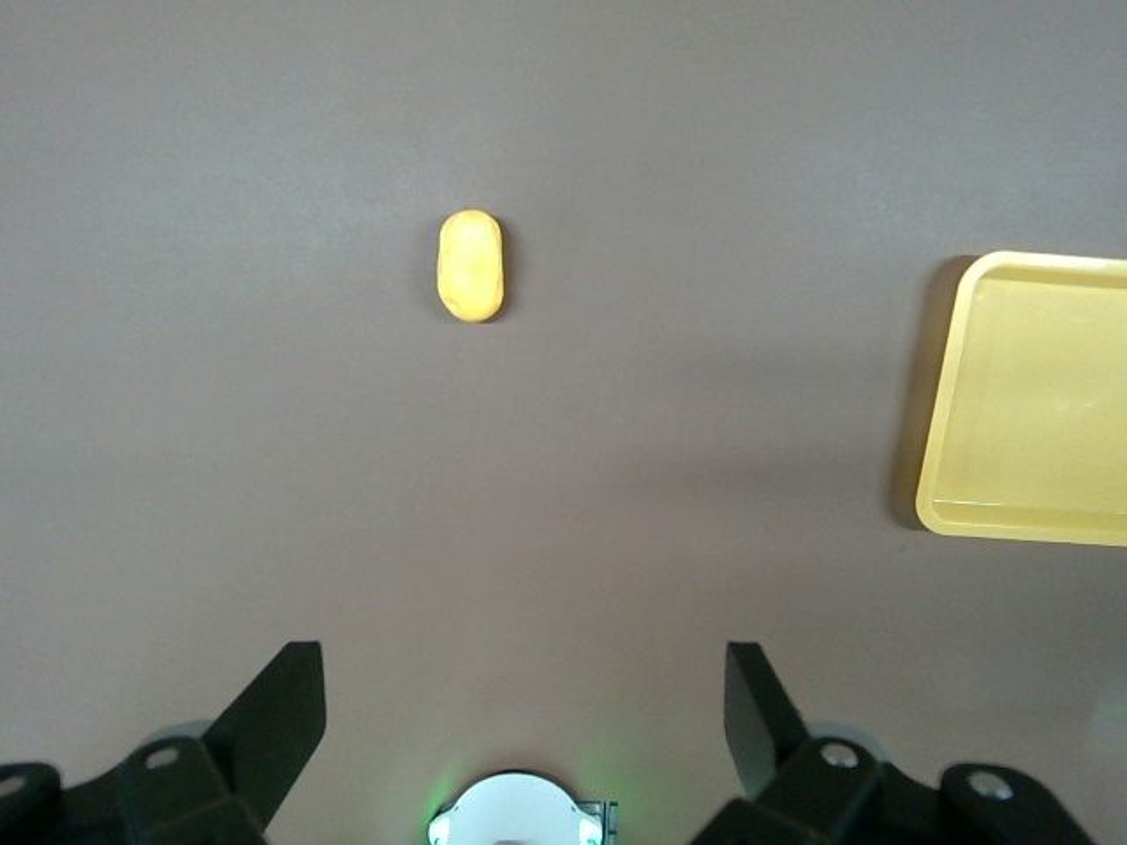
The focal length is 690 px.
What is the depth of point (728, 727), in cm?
14.7
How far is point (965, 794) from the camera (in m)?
0.095
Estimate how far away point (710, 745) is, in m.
0.710
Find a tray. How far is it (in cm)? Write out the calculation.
Pixel: (1027, 439)
Opposite edges: (1020, 537), (1038, 254)
Apparent size = √((1038 − 1020)² + (537 − 254)²) = 284 px
Actual size ≈ 26.2 cm
Depth = focal length × actual size ÷ apparent size = 690 × 26.2 ÷ 284 = 63.7 cm
